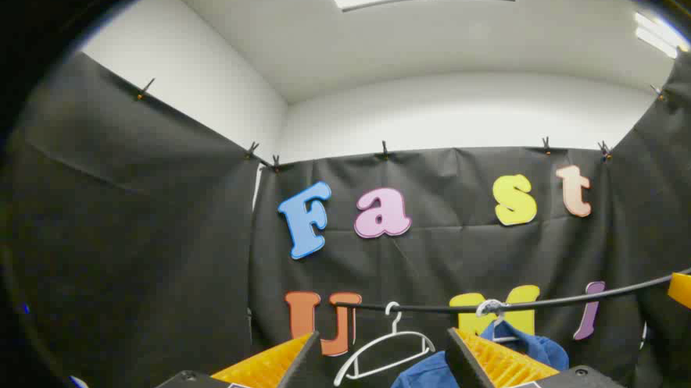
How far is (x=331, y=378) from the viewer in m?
0.674

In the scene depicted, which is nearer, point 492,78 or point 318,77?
point 492,78

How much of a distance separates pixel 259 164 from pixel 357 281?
80.7cm

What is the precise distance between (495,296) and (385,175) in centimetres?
69.7

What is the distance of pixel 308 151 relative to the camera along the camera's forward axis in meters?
2.190

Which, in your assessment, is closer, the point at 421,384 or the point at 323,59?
the point at 421,384

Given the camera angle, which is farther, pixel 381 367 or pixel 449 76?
pixel 449 76

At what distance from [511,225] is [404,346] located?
0.626 metres

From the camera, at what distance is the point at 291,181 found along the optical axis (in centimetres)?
115.5

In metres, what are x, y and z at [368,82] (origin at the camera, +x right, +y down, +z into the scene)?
(0.191, -1.341, 2.383)

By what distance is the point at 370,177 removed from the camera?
3.497 feet

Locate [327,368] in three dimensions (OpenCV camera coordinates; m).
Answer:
(-0.099, 0.712, 0.700)

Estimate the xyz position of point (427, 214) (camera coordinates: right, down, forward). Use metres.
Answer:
(0.306, 0.083, 0.889)

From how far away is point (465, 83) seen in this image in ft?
6.259

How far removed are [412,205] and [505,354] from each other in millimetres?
872

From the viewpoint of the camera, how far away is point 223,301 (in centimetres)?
72.0

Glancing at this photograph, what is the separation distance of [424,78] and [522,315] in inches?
94.76

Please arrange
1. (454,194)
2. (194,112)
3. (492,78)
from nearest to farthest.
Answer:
(454,194), (194,112), (492,78)

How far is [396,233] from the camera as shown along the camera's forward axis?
34.77 inches

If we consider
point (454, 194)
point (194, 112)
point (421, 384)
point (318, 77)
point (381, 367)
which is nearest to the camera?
point (421, 384)

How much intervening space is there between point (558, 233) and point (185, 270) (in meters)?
1.308

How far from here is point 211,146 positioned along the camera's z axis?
943 mm

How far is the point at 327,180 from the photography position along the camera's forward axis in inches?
43.30
